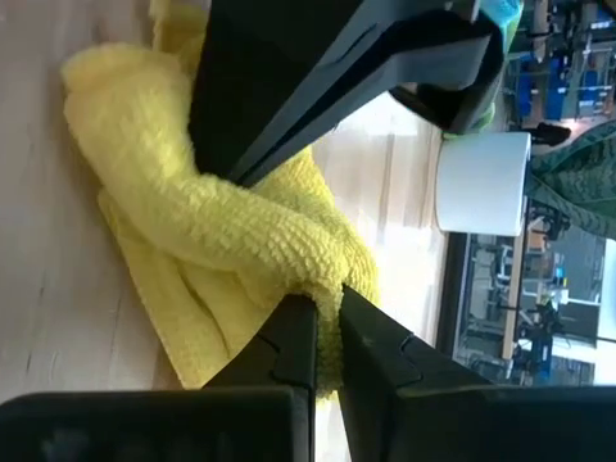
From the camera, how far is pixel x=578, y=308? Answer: Approximately 294.8 centimetres.
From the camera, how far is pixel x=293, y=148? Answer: Approximately 10.6 centimetres.
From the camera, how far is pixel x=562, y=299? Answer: Approximately 300.7 centimetres.
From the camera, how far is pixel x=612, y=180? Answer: Approximately 34.2 centimetres.
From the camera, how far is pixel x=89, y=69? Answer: Approximately 8.2 centimetres.
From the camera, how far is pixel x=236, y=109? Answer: Approximately 9.5 centimetres.
